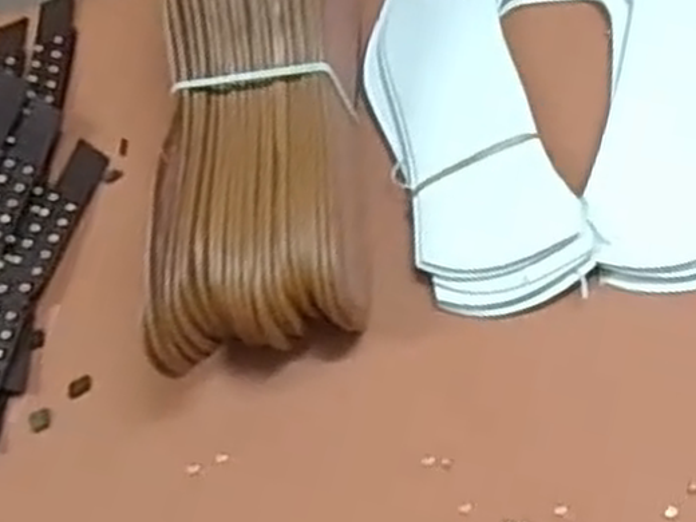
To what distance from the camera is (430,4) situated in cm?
54.1

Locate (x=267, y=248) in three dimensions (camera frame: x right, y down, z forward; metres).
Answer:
(-0.032, -0.006, 0.465)

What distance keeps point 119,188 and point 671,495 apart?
1.014 ft

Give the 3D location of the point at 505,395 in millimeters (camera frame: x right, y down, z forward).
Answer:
(69, 59, 463)

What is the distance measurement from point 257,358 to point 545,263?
0.448 ft

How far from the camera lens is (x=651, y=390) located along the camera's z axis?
44.7 cm

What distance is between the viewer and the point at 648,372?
450mm

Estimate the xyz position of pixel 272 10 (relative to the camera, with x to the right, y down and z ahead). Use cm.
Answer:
(-3.4, -11.6, 49.8)

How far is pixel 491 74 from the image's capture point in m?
0.518

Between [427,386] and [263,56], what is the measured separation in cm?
16.9

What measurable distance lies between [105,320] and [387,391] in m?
0.141

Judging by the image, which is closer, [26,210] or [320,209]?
[320,209]

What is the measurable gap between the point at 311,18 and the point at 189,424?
0.190 meters

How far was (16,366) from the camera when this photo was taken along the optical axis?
0.527 m

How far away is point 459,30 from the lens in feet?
1.747

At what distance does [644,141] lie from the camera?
481mm

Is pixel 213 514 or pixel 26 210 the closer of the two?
pixel 213 514

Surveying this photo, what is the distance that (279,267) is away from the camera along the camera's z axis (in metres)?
0.463

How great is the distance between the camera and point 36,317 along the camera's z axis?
535 mm

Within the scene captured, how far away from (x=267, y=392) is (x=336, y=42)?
166 mm
